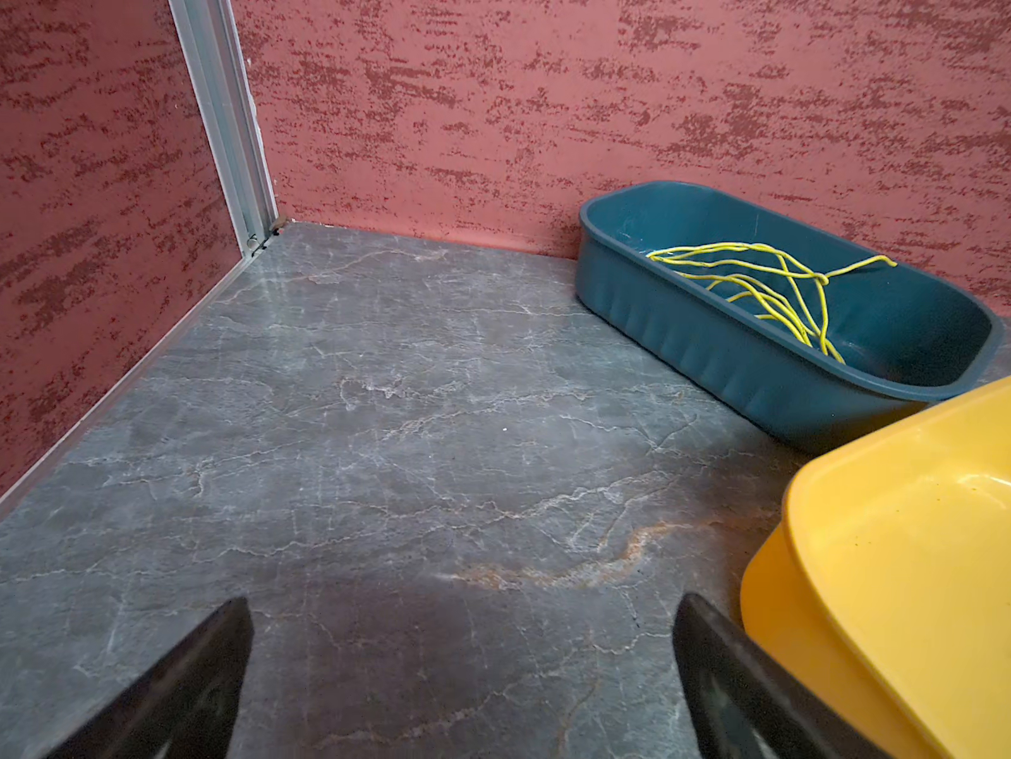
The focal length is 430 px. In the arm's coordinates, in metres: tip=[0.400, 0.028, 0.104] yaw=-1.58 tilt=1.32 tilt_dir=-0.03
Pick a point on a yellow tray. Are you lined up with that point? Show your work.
Yellow tray: at (906, 591)
Where the gripper would land, going straight down: (440, 734)
Offset right in the image ≈ 0.217 m
Offset up in the image ≈ 0.049 m
Image right, in the arm's axes = (cos(yaw), sin(yaw)) = (cos(-1.58), sin(-1.58)) = (-0.009, -1.000)
Image up, in the arm's axes = (-sin(yaw), cos(yaw)) = (1.000, -0.009)
Move = offset right * image right + offset up * image up = 0.217 * (-0.009, -1.000) + 0.049 * (1.000, -0.009) = (0.047, -0.217) m
New position = tip + move = (0.400, 0.028) + (0.047, -0.217) = (0.447, -0.189) m
Distance to move = sqrt(0.047^2 + (-0.217)^2) = 0.222 m
Lined up (within 0.02 m)? 0.222 >= 0.02, so no
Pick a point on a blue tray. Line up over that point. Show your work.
Blue tray: at (915, 336)
Where the gripper would land, going straight down: (440, 734)
Offset right in the image ≈ 0.318 m
Offset up in the image ≈ 0.197 m
Image right, in the arm's axes = (cos(yaw), sin(yaw)) = (cos(-1.58), sin(-1.58)) = (-0.009, -1.000)
Image up, in the arm's axes = (-sin(yaw), cos(yaw)) = (1.000, -0.009)
Move = offset right * image right + offset up * image up = 0.318 * (-0.009, -1.000) + 0.197 * (1.000, -0.009) = (0.194, -0.320) m
New position = tip + move = (0.400, 0.028) + (0.194, -0.320) = (0.594, -0.292) m
Distance to move = sqrt(0.194^2 + (-0.320)^2) = 0.374 m
Lined up before moving (within 0.02 m)? 0.374 >= 0.02, so no
